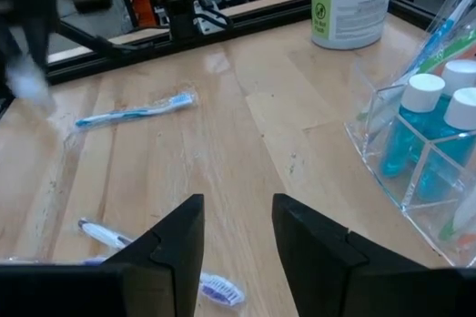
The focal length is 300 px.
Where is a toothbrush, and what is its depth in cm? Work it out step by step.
Pixel: (181, 101)
Opposite edges: (78, 127), (193, 98)
Size in the image = sqrt((193 - 78)^2 + (127 - 98)^2) = 119 px
Actual size ≈ 18.3 cm
Distance from the camera = focal length * actual size / size in the image = 300 * 18.3 / 119 = 46.1 cm
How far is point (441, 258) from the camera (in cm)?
21.4
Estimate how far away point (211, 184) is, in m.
0.310
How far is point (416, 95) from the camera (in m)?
0.210
